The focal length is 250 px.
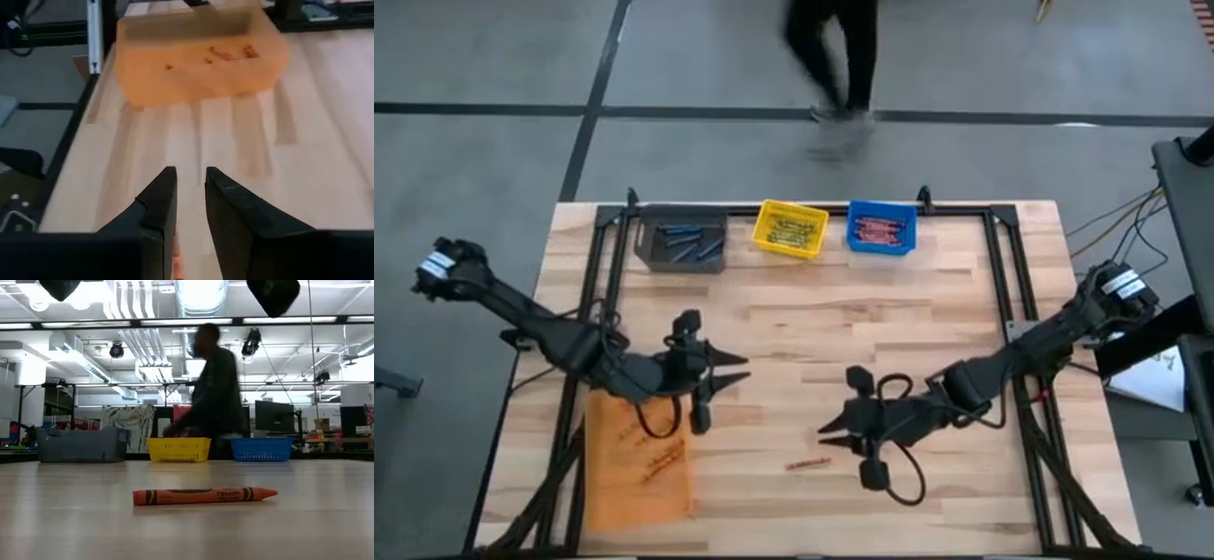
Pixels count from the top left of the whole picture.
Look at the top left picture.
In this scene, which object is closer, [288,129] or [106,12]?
[288,129]

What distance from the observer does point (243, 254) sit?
69 millimetres

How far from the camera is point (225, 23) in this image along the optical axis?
1.593ft

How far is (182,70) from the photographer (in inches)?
13.87

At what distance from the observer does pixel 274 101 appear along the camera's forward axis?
1.289 ft

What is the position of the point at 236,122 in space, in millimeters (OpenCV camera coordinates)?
(70, -25, 369)

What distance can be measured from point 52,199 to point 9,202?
0.056 metres

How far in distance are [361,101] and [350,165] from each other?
0.123 metres

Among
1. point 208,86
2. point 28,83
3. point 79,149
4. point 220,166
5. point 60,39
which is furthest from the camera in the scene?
point 28,83

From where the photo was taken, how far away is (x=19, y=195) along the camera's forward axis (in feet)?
0.935

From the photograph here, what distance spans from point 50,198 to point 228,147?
0.775ft

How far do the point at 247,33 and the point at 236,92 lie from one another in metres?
0.160

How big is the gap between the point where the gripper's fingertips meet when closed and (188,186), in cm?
20.2

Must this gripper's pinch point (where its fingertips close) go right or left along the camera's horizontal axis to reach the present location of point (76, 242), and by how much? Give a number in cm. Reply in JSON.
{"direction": "left", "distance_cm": 1.9}

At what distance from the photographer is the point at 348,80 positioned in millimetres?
413

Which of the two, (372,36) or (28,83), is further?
(28,83)

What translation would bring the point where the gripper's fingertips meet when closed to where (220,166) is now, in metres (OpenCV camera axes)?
(0.038, 0.015, 0.214)

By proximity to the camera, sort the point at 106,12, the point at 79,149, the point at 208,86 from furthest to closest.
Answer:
the point at 106,12 → the point at 208,86 → the point at 79,149

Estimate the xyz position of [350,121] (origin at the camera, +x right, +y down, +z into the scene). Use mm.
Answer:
(224, -25, 359)

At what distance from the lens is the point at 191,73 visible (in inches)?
14.14

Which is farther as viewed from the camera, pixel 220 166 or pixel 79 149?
pixel 79 149

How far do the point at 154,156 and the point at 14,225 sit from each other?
173 millimetres

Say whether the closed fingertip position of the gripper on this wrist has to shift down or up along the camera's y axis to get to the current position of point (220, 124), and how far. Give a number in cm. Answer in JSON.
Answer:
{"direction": "up", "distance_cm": 4.1}

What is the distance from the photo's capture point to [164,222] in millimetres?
63

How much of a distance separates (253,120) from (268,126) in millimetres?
23

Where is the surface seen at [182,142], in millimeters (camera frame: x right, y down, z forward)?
(-7, 3, 352)

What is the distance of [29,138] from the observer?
1450mm
